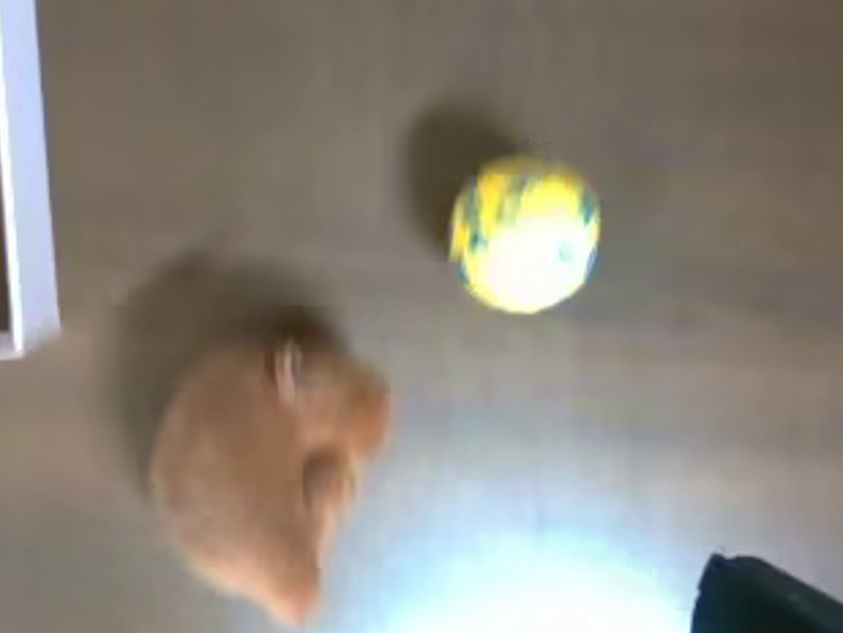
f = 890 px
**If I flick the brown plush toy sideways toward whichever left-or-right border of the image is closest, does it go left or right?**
left

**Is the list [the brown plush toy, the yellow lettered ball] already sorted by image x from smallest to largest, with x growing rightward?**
yes

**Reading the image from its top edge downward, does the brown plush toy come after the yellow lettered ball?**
yes

